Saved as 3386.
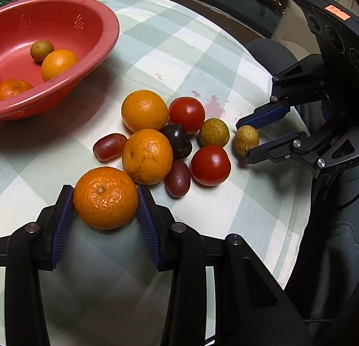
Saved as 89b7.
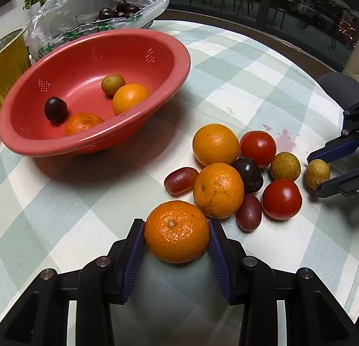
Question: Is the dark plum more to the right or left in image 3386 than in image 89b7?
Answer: left

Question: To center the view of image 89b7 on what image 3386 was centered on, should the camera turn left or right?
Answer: right

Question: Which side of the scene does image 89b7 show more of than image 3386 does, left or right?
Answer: left

